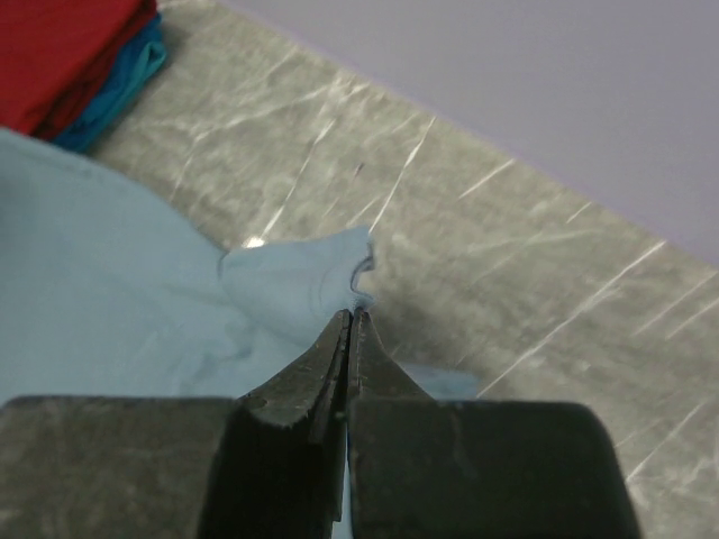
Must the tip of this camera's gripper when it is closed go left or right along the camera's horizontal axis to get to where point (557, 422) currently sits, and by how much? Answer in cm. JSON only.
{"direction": "right", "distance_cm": 1.9}

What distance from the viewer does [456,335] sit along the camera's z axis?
390 mm

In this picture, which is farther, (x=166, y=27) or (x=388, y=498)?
(x=166, y=27)

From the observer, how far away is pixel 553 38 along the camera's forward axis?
0.432 m

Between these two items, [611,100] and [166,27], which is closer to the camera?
[611,100]

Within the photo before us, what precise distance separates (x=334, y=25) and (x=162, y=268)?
1.073 feet

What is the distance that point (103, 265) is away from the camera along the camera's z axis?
0.465m

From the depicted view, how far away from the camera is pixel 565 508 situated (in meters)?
0.029

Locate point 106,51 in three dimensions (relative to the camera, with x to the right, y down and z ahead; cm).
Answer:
(-28.4, -23.4, 47.4)

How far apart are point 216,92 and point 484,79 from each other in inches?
11.94

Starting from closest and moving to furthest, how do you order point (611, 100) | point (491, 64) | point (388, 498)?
point (388, 498)
point (611, 100)
point (491, 64)

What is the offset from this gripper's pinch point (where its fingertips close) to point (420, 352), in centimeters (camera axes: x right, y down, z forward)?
(5.2, 5.7, 24.2)

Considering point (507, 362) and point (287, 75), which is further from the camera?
point (287, 75)

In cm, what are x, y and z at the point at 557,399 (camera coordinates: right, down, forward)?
(15.6, 10.9, 36.2)

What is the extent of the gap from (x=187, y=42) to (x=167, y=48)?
1.02 inches

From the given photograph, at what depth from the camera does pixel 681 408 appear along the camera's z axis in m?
0.345

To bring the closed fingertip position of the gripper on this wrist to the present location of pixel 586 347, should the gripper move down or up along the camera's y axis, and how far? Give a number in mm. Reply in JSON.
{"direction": "down", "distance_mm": 49}

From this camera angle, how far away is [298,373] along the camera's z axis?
92 millimetres

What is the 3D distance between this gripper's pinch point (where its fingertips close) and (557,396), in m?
0.282

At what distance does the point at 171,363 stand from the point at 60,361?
0.127 m

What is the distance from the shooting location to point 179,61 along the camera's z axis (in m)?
0.536

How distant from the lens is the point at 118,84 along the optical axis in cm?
50.5

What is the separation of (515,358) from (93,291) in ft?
1.400

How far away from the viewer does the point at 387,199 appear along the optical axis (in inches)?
17.22

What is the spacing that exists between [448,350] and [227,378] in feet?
0.673

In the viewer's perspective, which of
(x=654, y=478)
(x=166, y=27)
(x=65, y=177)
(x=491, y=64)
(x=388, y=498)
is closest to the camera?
(x=388, y=498)

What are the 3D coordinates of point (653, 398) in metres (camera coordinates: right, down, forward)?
(0.229, 0.105, 0.350)
